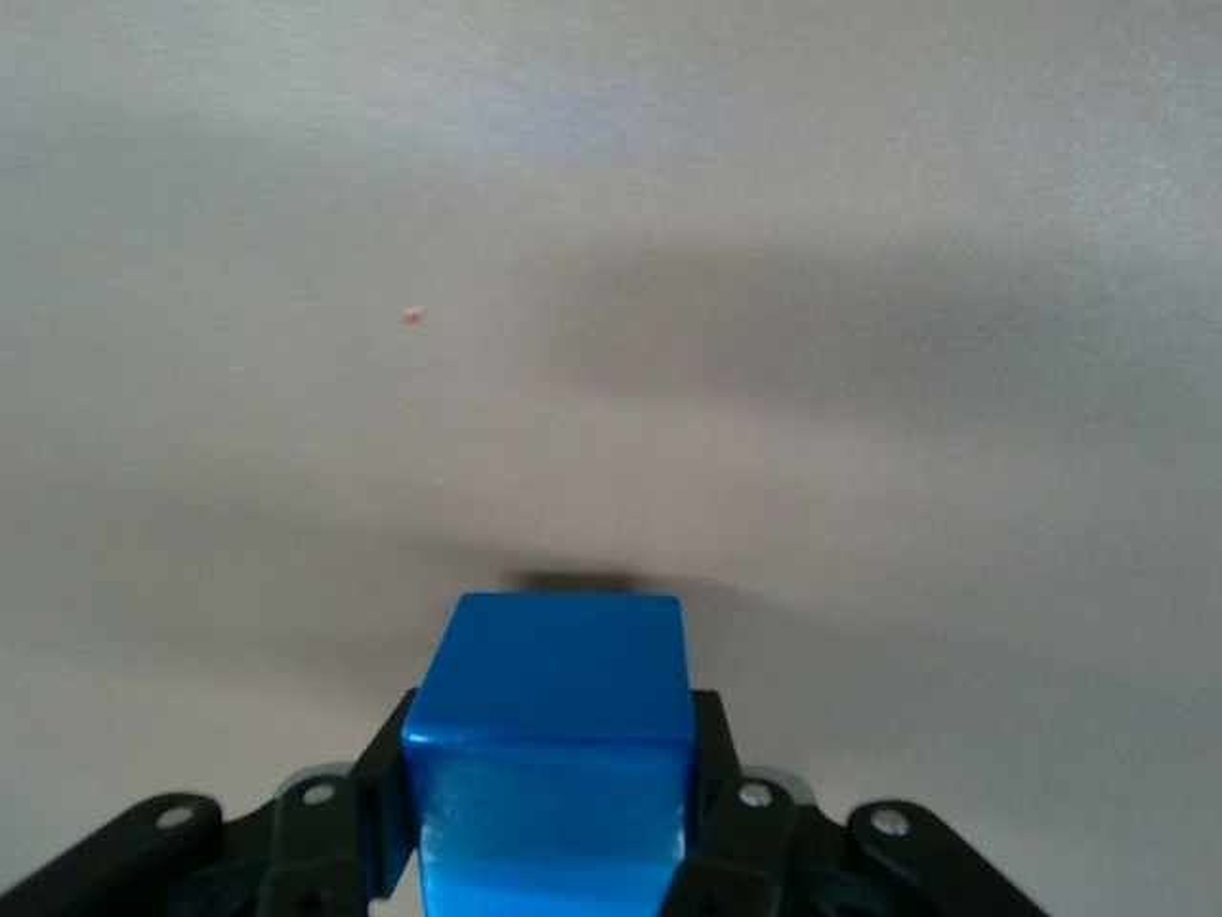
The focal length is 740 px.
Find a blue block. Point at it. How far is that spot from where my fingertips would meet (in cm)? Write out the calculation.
Where the fingertips would meet: pixel (567, 730), depth ≈ 16.4 cm
Blue block: pixel (548, 730), depth ≈ 12.6 cm
Ahead = object depth − fingertip depth = 12.6 − 16.4 = -3.8 cm
Right of the fingertips ≈ -0.1 cm
Down from the fingertips ≈ -1.4 cm
Total distance = √(ahead² + right² + down²) = √((-3.8)² + (-0.1)² + (-1.4)²) = 4.1 cm
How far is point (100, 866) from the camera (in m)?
0.098
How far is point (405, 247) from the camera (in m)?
0.162
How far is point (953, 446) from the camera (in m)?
0.168
